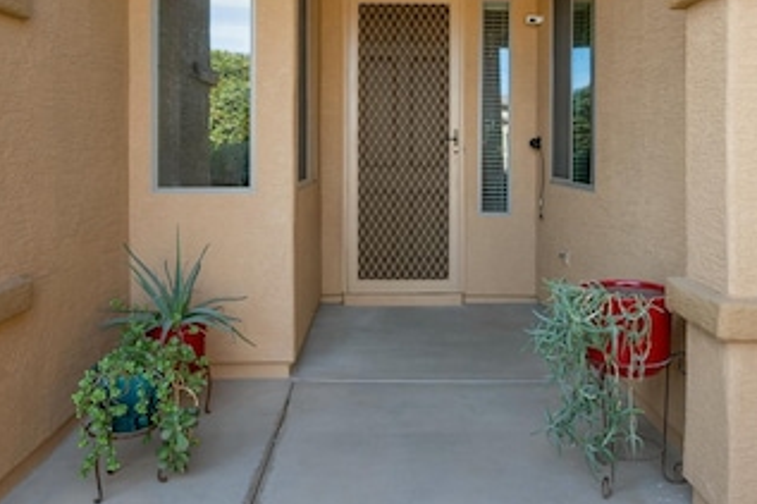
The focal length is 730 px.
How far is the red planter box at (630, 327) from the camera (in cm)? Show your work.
Edges: (630, 279), (630, 379)
Real size ~ 34.3 cm
Apparent size = 379 - 279 = 100 px
Distance from the camera = focal length * real size / apparent size = 730 * 34.3 / 100 = 250.4 cm
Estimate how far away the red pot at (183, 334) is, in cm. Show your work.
Edges: (146, 333), (207, 334)
Real size ~ 26.8 cm
Apparent size = sqrt((207 - 146)**2 + (334 - 333)**2) = 61 px
Distance from the camera = focal length * real size / apparent size = 730 * 26.8 / 61 = 320.7 cm
